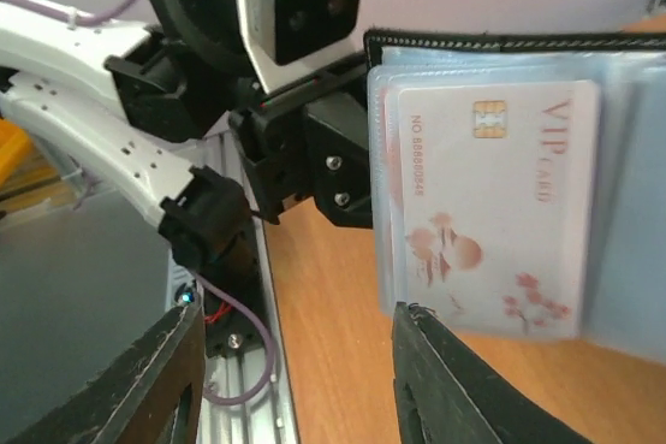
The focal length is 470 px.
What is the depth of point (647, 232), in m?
0.128
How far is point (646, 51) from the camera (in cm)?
12.3
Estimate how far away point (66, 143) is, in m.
0.461
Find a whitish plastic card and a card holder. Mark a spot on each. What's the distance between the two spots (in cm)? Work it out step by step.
Whitish plastic card: pixel (497, 158), depth: about 14.0 cm
Card holder: pixel (632, 67), depth: about 12.0 cm
Difference in the image plane: about 3.5 cm
Depth difference = 14.0 - 12.0 = 2.0 cm
Total distance = sqrt(difference in the image plane^2 + depth difference^2) = sqrt(3.5^2 + 2.0^2) = 4.0 cm
